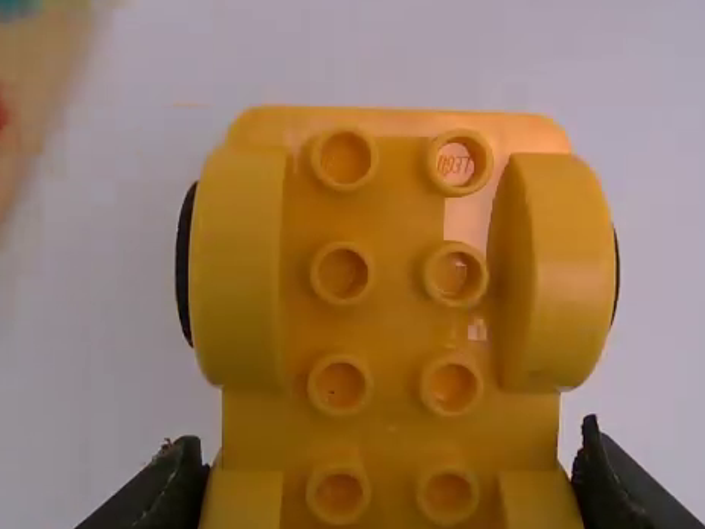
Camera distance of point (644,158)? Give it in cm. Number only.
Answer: 29.2
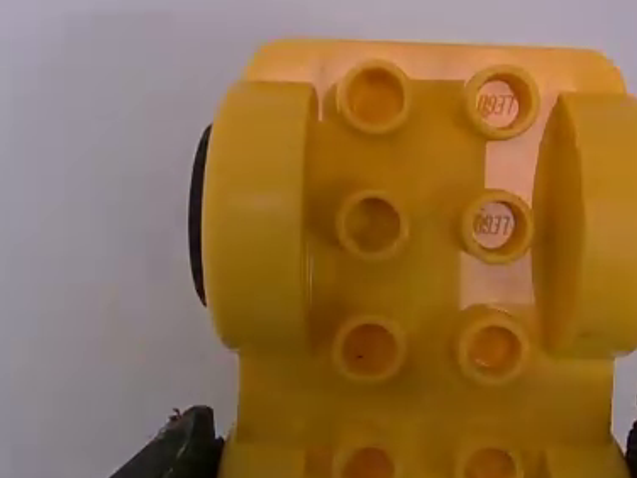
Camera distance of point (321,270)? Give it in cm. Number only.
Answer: 8.1
